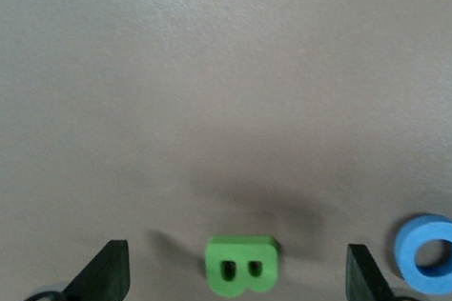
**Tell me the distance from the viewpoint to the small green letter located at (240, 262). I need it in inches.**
Maybe 6.3 inches.

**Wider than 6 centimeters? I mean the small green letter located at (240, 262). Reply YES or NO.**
NO

